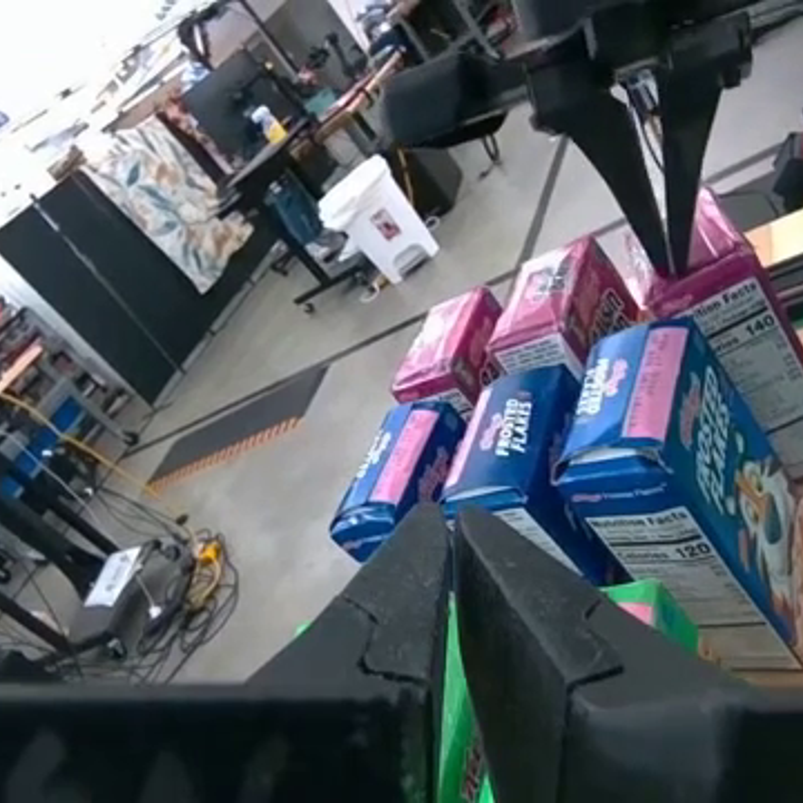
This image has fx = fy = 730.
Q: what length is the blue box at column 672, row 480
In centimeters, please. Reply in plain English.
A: The true length of the blue box at column 672, row 480, not its pixel size, is 13.5 cm.
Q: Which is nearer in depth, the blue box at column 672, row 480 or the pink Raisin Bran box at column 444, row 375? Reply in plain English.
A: Between the blue box at column 672, row 480 and the pink Raisin Bran box at column 444, row 375, the one closer to the camera is the blue box.
